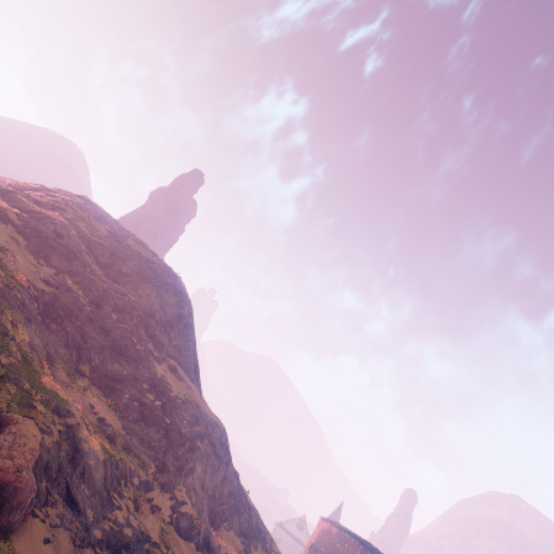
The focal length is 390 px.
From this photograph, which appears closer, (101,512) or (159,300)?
(101,512)

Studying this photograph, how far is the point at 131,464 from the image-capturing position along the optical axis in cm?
2914

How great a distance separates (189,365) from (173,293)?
419 inches

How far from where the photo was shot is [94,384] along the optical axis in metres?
33.2

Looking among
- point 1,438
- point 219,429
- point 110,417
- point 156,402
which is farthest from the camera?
point 219,429

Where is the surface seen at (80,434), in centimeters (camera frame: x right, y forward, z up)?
(-1164, 2441, -919)

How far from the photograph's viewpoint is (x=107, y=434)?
29.2m

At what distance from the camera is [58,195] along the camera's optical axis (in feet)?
191

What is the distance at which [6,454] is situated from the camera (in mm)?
16692

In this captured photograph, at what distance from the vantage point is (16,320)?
26370 mm

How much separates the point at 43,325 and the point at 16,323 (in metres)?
5.09

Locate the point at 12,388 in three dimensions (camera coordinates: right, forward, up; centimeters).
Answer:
(-1402, 2155, -576)

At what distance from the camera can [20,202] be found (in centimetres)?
4253

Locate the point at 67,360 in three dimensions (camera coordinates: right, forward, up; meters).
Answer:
(-16.54, 31.80, -6.42)

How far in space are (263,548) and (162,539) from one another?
24615mm

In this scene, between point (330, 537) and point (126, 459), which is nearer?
point (126, 459)

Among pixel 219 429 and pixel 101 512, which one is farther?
pixel 219 429

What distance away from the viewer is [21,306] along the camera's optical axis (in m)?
28.2

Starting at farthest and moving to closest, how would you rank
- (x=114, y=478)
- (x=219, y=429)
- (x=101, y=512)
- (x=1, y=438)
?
(x=219, y=429) → (x=114, y=478) → (x=101, y=512) → (x=1, y=438)

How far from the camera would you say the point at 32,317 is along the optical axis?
29536 millimetres

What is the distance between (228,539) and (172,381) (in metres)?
15.6

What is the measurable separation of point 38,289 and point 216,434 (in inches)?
946

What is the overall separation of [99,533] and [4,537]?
692 centimetres
